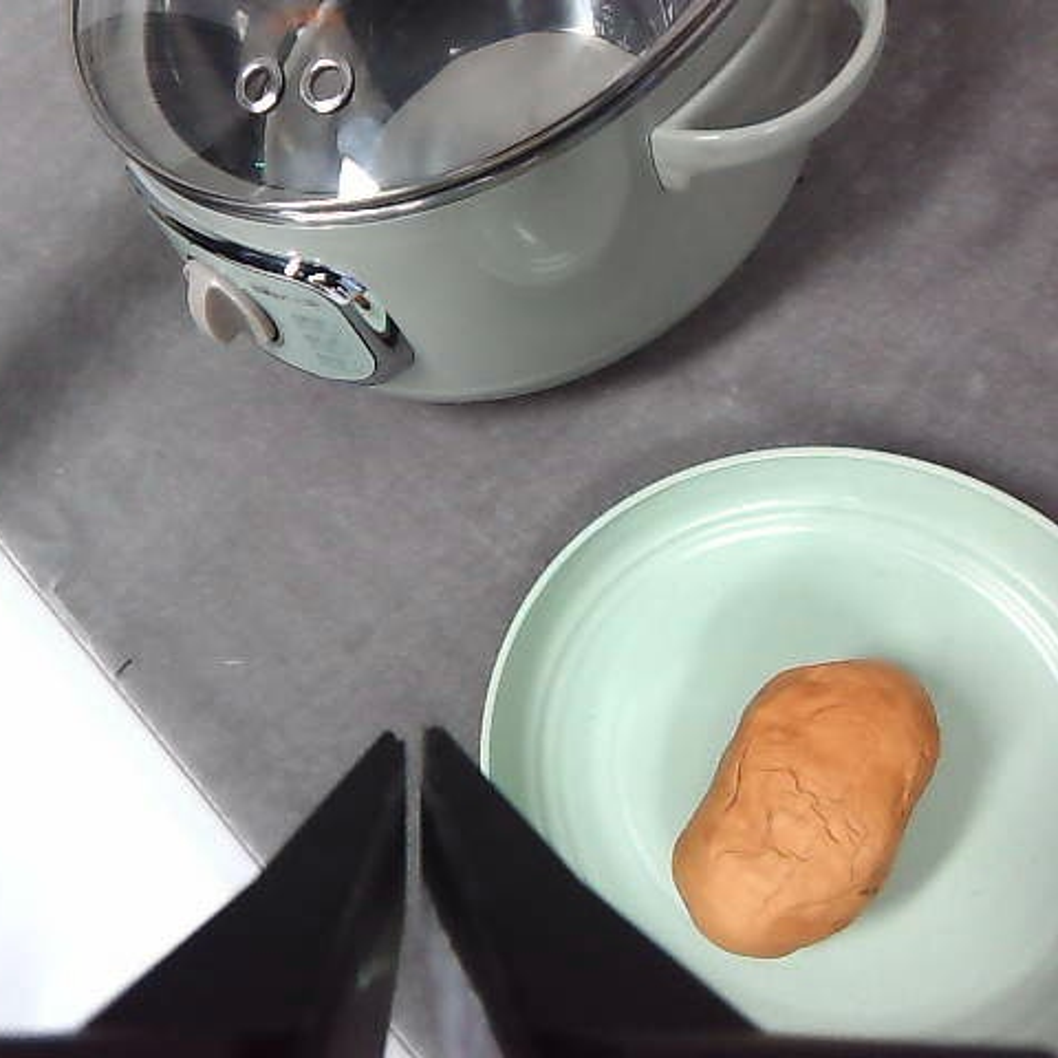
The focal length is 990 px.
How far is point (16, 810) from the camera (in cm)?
41.3
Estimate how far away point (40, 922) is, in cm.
39.2
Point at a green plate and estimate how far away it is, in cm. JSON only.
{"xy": [759, 563], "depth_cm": 33.8}
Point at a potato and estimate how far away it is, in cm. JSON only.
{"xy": [783, 854], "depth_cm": 26.4}
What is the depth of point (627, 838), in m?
0.325
